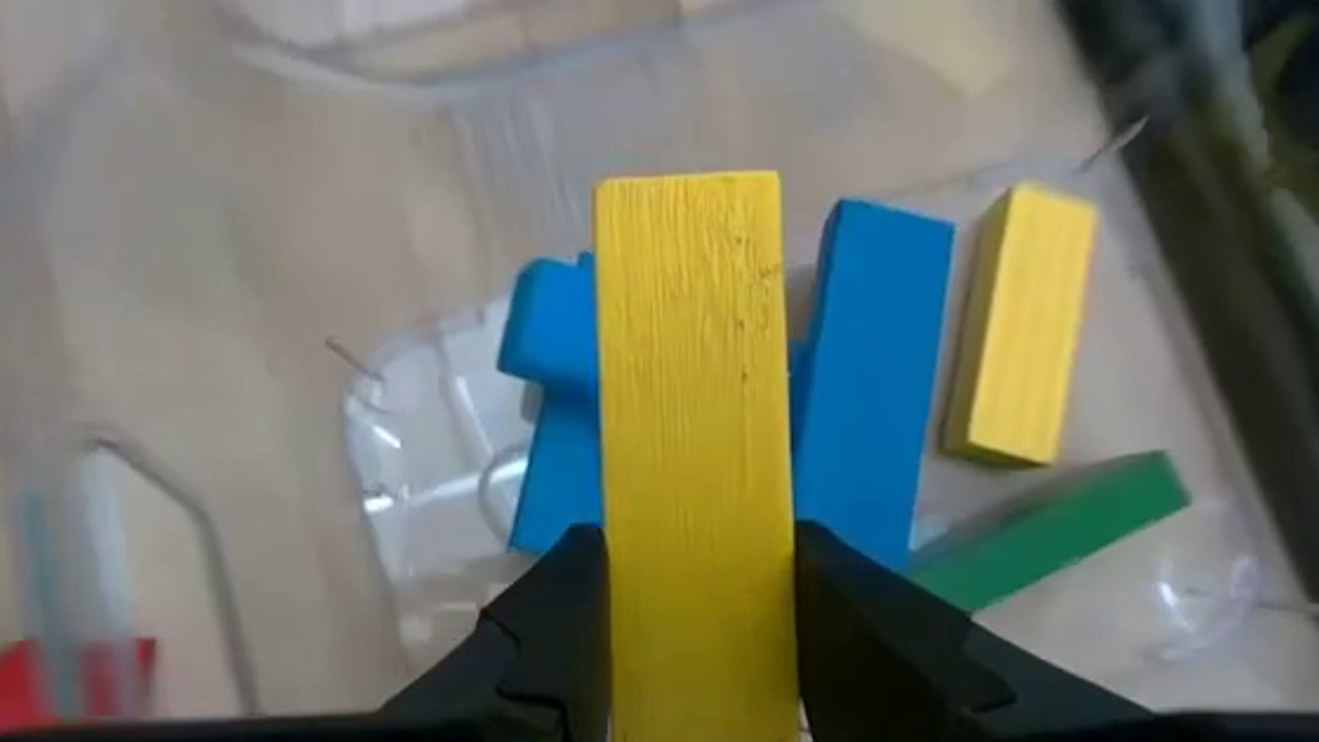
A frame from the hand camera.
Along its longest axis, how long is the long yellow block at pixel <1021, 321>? 0.075 meters
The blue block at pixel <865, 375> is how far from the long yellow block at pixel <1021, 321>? 0.051 meters
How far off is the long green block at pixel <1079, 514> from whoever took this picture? 0.182 meters
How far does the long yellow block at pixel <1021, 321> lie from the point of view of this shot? 0.196 meters
